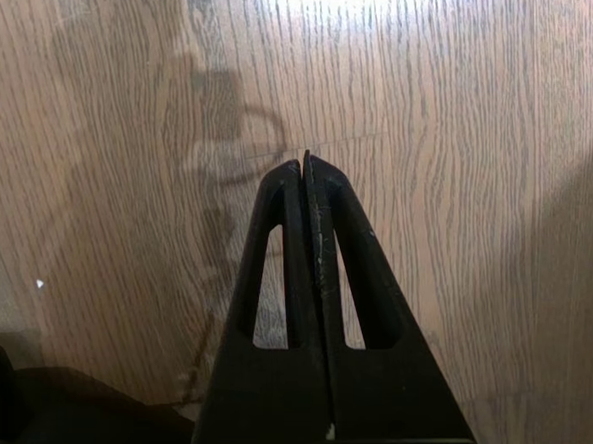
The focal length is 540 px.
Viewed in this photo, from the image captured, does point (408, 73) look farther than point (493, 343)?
No

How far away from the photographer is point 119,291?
0.51 m

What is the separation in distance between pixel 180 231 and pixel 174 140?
0.09 m

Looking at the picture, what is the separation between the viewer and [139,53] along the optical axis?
0.43 metres

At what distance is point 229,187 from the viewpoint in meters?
0.48

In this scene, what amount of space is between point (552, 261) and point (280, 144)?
0.29 meters

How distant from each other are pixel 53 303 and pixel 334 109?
0.33m

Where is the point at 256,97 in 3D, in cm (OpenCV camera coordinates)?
(-3.6, -10.7, 45.0)

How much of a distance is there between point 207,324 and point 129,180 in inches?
6.43

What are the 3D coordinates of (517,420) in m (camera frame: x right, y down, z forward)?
(0.243, 0.221, 0.630)

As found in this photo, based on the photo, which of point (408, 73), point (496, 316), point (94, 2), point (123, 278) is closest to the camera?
point (94, 2)

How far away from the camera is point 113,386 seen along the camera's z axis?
55.7 centimetres

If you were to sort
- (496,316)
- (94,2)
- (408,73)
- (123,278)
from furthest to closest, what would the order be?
(496,316) → (123,278) → (408,73) → (94,2)

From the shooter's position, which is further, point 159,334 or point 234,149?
point 159,334

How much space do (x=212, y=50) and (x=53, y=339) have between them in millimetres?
326

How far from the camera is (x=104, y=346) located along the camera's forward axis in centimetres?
53.6

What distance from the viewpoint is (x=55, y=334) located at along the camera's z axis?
0.53 metres

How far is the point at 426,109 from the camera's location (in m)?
0.47

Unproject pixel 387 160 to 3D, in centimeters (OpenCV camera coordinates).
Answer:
(7.7, -5.6, 48.4)

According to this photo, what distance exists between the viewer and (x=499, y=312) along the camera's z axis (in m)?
0.56

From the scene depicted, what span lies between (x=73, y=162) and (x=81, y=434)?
249 mm

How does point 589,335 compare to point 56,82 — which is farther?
point 589,335

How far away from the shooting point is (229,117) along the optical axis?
45.5 cm
